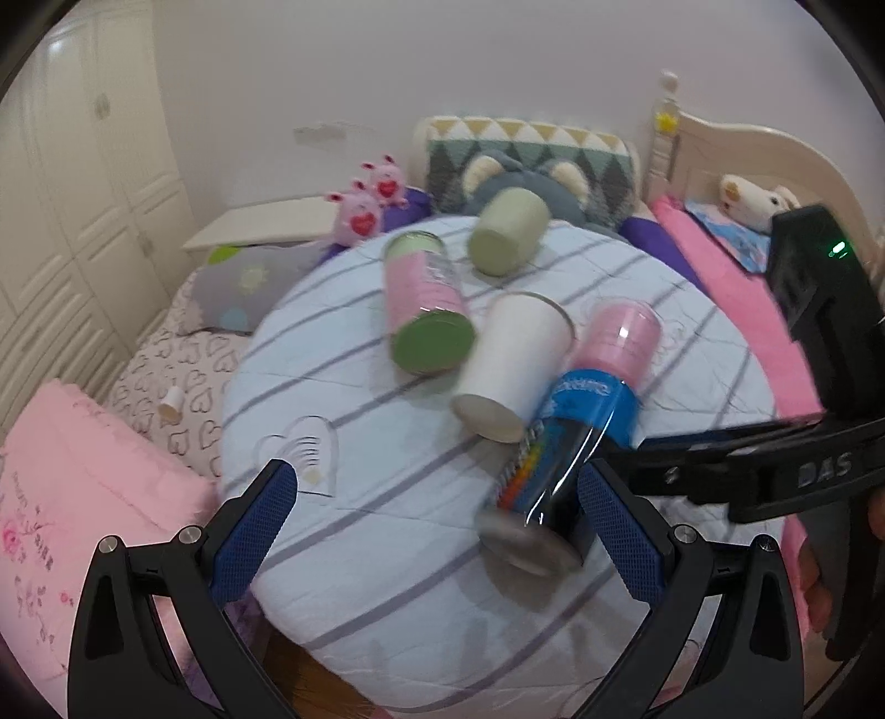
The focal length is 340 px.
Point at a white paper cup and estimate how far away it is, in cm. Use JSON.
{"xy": [526, 338], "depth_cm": 21.0}
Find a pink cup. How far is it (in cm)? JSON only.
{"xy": [622, 335], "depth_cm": 21.4}
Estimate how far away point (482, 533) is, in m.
0.154
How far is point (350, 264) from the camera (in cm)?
39.0
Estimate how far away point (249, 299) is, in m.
0.936
